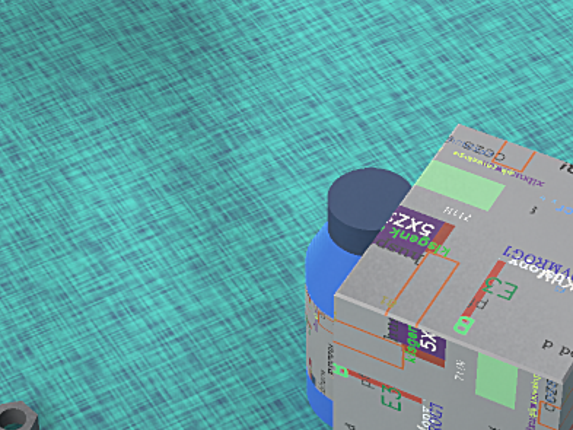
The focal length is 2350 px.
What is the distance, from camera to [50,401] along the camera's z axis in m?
0.860

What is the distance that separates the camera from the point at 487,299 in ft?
2.093

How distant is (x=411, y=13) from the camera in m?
1.012

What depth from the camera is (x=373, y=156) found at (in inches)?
37.40

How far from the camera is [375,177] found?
0.800m

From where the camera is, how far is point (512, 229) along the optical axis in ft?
2.154

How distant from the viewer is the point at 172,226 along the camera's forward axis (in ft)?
3.029
